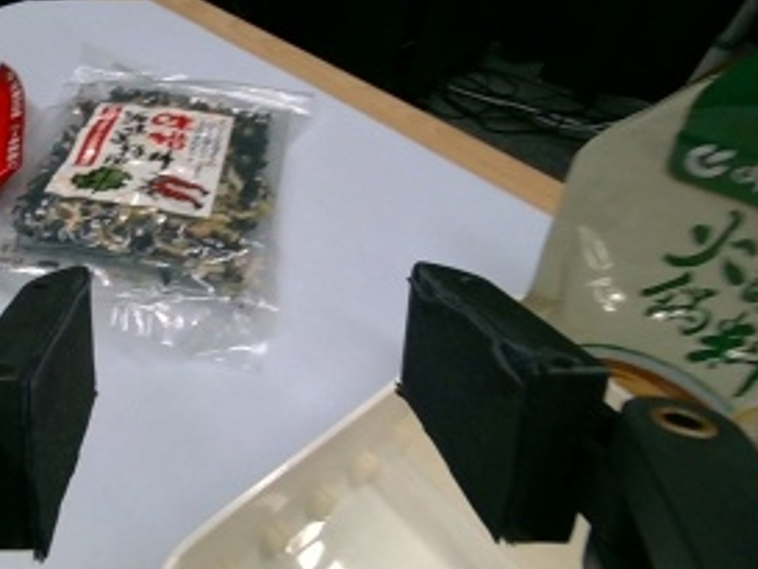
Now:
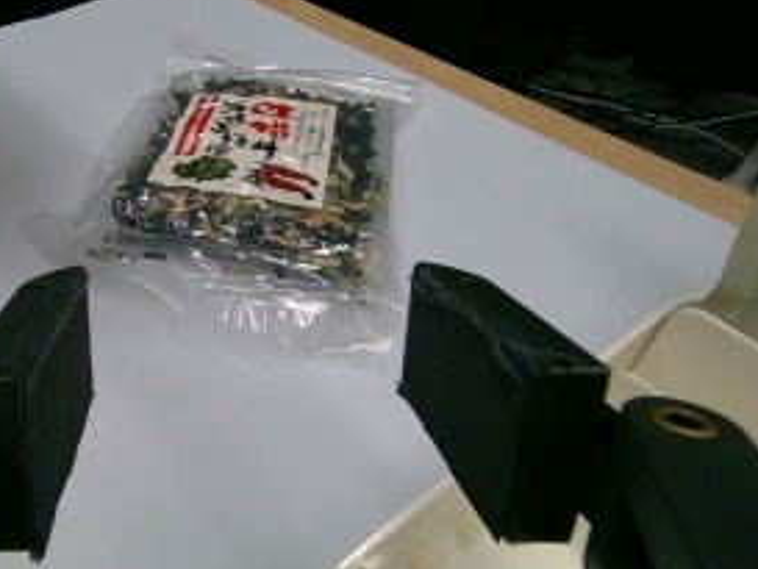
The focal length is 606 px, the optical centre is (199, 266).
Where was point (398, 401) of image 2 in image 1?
[269, 396]
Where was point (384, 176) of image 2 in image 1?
[272, 185]
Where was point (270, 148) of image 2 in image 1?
[166, 159]
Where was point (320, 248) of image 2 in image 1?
[206, 255]
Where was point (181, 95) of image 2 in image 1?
[86, 105]
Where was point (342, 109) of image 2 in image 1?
[239, 120]
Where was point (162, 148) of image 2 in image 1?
[63, 158]
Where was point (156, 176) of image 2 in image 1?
[55, 187]
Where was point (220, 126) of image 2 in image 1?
[120, 137]
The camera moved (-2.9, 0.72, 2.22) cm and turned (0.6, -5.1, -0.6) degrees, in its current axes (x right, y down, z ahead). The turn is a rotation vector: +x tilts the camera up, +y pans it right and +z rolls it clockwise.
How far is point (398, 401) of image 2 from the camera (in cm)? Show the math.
In image 1: (269, 396)
Lens distortion: small
With the camera's turn undone = (269, 396) rotated by (-0.6, 5.1, 0.6) degrees = (323, 406)
Disparity in x = 323 - 398 = -75 px
Pixels from centre = 323 - 199 = 124 px
Depth = (focal length * move right - pixels from centre * move ahead) / disparity = (606 * (-2.9) - 124 * 2.22) / (-75) = (-1757.4 - 275.28) / (-75) = -2032.68 / (-75) = 27.1 cm
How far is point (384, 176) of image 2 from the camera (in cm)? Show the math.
In image 1: (272, 185)
Lens distortion: small
With the camera's turn undone = (272, 185) rotated by (-0.6, 5.1, 0.6) degrees = (328, 191)
Disparity in x = 328 - 384 = -56 px
Pixels from centre = 328 - 199 = 129 px
Depth = (focal length * move right - pixels from centre * move ahead) / disparity = (606 * (-2.9) - 129 * 2.22) / (-56) = (-1757.4 - 286.38) / (-56) = -2043.78 / (-56) = 36.5 cm
